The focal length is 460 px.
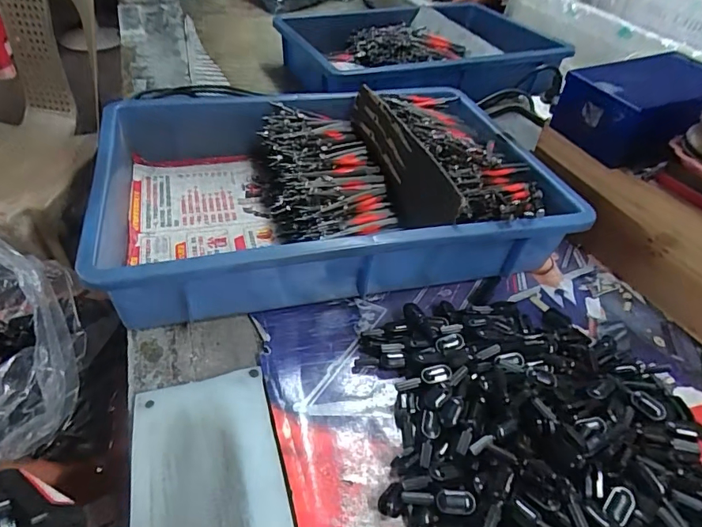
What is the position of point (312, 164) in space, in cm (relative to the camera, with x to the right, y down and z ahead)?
(-4.0, -10.1, 46.9)

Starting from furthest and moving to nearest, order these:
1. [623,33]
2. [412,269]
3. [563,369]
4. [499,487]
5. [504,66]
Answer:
[623,33] > [504,66] > [412,269] > [563,369] > [499,487]

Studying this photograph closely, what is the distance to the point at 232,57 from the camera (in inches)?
35.90

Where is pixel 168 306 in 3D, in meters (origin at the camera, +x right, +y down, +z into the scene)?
(-0.144, 0.034, 0.354)

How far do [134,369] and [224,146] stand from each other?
322 mm

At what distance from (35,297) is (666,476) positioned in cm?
54.9

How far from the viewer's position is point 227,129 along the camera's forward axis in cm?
56.2

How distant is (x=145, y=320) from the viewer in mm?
364

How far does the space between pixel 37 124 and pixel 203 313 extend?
1111mm

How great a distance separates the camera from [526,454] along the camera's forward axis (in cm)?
29.8

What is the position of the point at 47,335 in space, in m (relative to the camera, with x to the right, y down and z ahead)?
(-0.308, 0.073, 0.445)

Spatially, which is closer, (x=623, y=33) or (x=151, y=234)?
(x=151, y=234)

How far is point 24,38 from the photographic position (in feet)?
3.428

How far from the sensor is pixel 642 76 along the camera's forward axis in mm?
458

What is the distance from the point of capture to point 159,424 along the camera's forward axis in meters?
0.311

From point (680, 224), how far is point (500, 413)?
0.848 ft

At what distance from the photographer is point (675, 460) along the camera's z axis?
12.90 inches

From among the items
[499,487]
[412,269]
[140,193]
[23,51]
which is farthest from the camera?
[23,51]

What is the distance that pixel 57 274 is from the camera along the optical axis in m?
0.509

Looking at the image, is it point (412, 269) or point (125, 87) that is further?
point (125, 87)

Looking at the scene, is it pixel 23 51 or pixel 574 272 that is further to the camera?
pixel 23 51

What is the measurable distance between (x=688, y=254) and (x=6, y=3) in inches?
55.15

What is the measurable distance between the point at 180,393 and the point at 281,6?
1.125 metres
